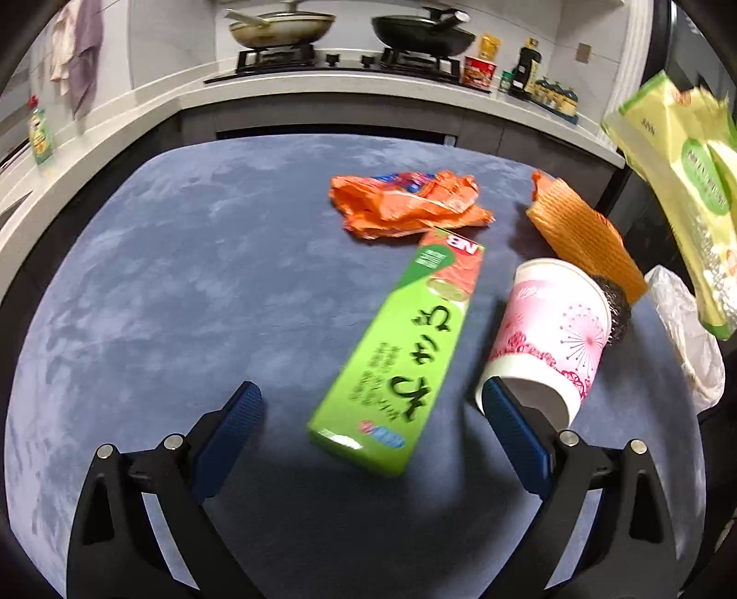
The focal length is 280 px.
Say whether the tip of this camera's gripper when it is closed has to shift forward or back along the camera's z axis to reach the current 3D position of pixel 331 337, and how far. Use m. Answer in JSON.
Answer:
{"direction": "forward", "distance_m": 0.023}

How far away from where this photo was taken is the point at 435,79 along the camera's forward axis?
54.2 centimetres

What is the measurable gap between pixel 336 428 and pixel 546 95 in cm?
128.4

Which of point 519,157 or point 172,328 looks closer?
point 172,328

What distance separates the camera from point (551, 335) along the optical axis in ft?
0.350

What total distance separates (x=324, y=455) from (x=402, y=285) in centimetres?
9.2

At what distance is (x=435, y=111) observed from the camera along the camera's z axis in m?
0.539

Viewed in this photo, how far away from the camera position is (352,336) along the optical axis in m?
0.156

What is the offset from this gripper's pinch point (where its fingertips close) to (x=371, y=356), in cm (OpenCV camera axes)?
(0.1, -1.1, -1.4)

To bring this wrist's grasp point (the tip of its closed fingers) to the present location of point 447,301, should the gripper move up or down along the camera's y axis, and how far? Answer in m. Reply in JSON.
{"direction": "up", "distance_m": 0.034}

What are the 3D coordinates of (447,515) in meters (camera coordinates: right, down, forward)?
(0.036, 0.099, 0.099)

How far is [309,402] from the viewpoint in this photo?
129mm

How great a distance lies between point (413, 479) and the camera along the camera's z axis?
0.361ft

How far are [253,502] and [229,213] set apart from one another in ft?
0.707

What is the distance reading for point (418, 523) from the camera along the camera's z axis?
9.6cm

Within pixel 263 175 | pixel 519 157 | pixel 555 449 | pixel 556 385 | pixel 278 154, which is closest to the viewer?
pixel 555 449

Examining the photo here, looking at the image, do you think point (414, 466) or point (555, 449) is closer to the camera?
point (555, 449)

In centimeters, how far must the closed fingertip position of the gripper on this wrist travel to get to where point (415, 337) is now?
2.8

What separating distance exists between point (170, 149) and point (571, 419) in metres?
0.763

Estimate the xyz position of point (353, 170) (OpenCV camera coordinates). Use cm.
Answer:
(-1.7, -13.7, 27.9)

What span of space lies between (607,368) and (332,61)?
2.636 ft

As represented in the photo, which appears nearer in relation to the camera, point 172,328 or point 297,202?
point 172,328

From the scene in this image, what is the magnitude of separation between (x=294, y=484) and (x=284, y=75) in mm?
694

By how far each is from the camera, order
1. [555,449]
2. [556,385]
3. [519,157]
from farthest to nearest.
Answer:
[519,157]
[556,385]
[555,449]

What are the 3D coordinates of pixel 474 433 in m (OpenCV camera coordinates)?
(0.054, 0.069, 0.126)

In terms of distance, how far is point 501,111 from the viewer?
1.705ft

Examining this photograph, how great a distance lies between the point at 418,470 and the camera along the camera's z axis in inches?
4.45
